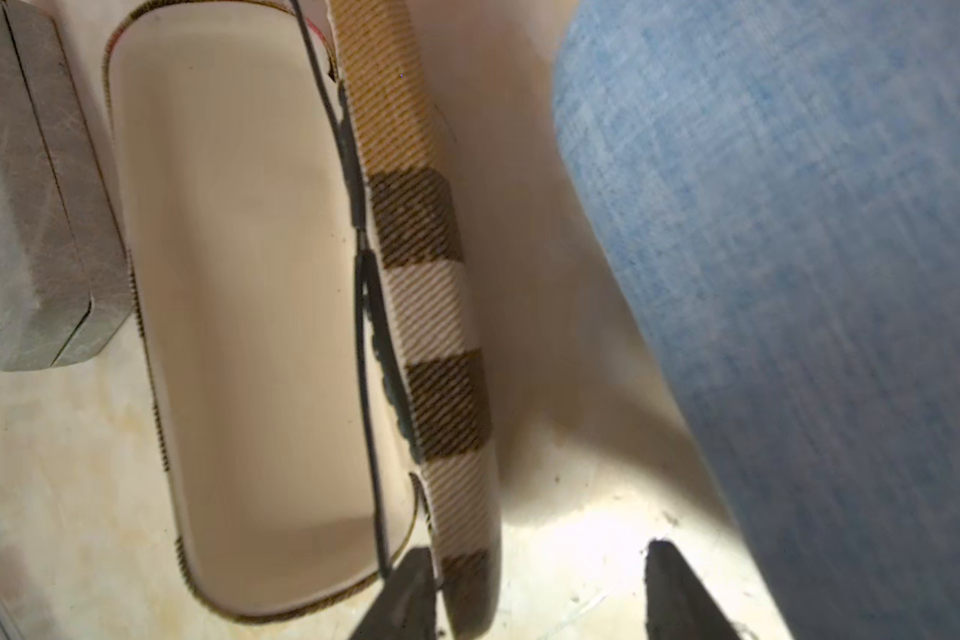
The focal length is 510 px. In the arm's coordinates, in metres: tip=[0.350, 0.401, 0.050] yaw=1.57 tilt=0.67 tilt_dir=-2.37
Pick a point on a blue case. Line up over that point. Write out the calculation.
Blue case: at (903, 324)
Going straight down, the gripper lands at: (603, 521)
Offset right in the picture ≈ 0.056 m
Offset up in the picture ≈ 0.048 m
Picture right, in the arm's axes = (cos(yaw), sin(yaw)) = (cos(1.57), sin(1.57)) = (0.001, 1.000)
Picture up, in the arm's axes = (-sin(yaw), cos(yaw)) = (-1.000, 0.001)
Move = offset right · picture right + offset up · picture up = 0.056 · (0.001, 1.000) + 0.048 · (-1.000, 0.001) = (-0.048, 0.056) m
Target = tip + move = (0.350, 0.401) + (-0.048, 0.056) = (0.302, 0.457) m
Distance to move = √((-0.048)² + 0.056²) = 0.074 m
Already lined up (within 0.02 m)? 0.074 ≥ 0.02, so no
